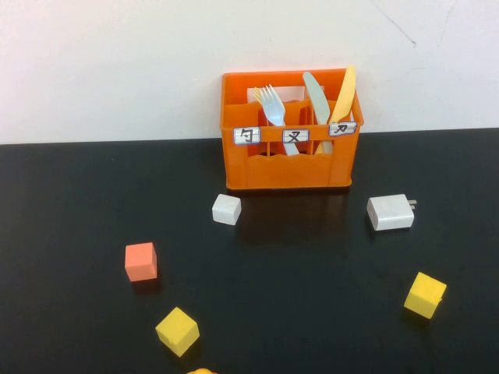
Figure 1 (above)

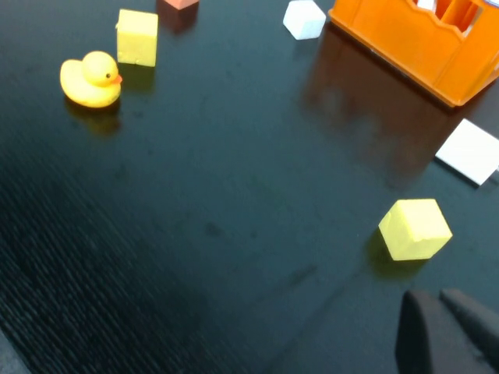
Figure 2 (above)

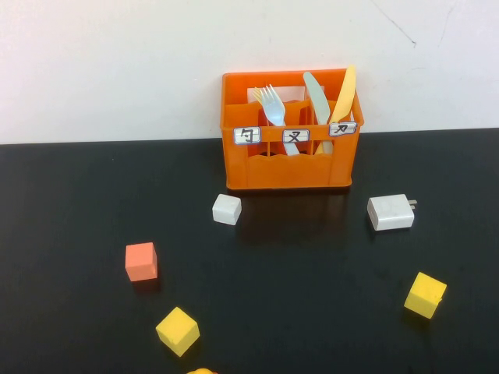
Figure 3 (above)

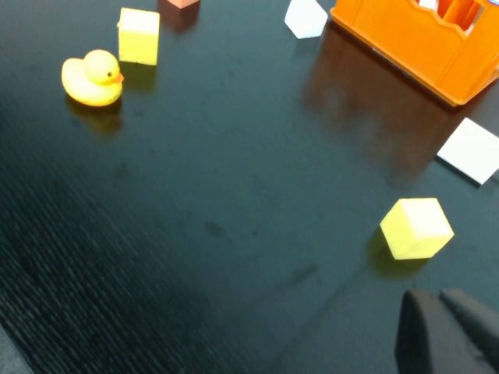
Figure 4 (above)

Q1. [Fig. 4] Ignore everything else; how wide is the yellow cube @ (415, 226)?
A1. 0.050 m

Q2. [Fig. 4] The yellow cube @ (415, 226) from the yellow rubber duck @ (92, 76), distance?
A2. 0.285 m

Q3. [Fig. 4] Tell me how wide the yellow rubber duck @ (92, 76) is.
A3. 0.048 m

